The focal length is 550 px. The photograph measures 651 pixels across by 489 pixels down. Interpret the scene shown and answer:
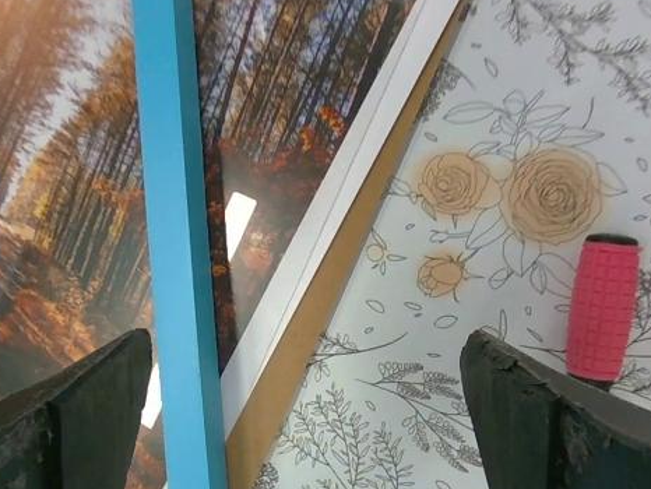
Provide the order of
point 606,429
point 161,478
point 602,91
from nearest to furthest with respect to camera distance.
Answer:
point 606,429
point 602,91
point 161,478

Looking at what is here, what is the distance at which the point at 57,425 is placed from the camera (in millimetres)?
92

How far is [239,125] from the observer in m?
0.249

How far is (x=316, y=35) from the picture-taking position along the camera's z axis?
243 millimetres

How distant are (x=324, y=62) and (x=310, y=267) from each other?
8.9 cm

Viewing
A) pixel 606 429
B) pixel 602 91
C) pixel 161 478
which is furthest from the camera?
pixel 161 478

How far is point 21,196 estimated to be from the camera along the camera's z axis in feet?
0.880

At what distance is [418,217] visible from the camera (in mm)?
239

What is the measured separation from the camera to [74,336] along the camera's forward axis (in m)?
0.262

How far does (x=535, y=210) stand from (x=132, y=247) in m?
0.182

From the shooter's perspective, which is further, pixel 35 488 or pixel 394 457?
pixel 394 457

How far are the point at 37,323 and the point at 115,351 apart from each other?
0.172 metres

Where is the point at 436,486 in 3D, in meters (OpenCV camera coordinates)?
(0.049, 0.107, 0.236)

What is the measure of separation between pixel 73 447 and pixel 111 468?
0.022 meters

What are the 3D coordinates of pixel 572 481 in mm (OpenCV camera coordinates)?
(40, 39, 87)

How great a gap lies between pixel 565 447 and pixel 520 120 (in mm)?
172

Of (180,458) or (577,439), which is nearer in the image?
(577,439)

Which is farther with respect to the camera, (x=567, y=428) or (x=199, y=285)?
(x=199, y=285)

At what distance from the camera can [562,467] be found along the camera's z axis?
0.090m

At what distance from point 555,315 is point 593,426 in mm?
156

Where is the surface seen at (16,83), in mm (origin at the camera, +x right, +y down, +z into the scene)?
(-152, -79, 269)

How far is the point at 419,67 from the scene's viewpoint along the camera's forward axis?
234 mm

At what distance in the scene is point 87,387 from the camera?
10.5cm
